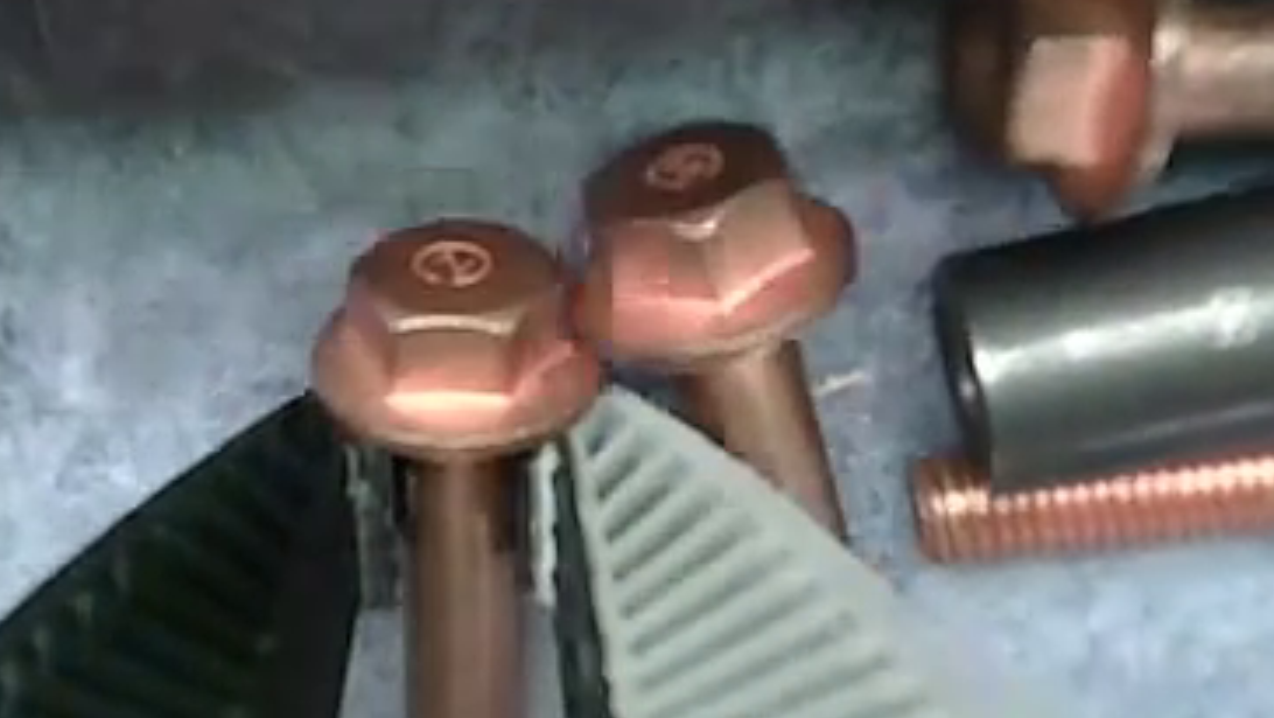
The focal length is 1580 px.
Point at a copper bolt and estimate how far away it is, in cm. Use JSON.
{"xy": [715, 260], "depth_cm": 10.0}
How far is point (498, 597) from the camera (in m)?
0.117
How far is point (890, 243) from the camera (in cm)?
12.0
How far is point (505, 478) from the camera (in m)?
0.115
